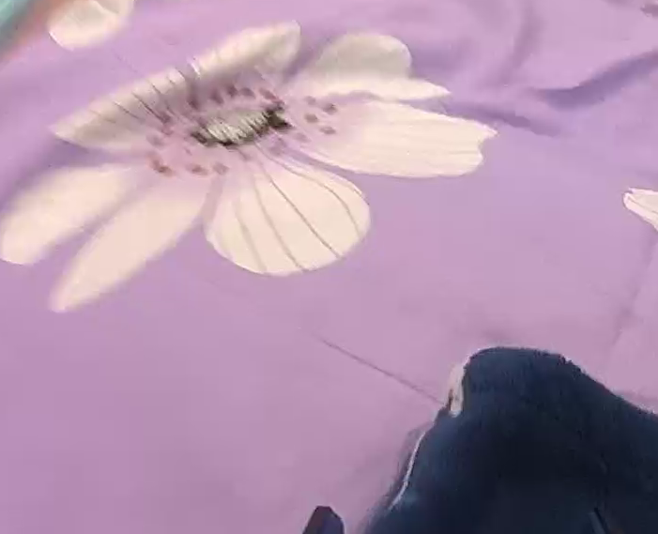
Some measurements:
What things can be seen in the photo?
A purple sheet with pale flowers printed on it, a dark blue piece of cloth, and a small dark tip at the bottom edge.
Which has the larger depth value, the surface at (613, 370) or the surface at (635, 61)?
the surface at (635, 61)
Does the sheet at (178, 388) fall at a range of less than 16 inches from the camera? Write 1 for yes and 0 for no.
1
Could you check which is nearer to the camera, the surface at (406, 147) or the surface at (637, 222)?
the surface at (637, 222)
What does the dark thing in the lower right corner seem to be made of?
Dark blue fabric
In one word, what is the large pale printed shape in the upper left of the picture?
Flower
Determine the distance from the surface at (635, 61) to the sheet at (178, 388).
16.6 inches
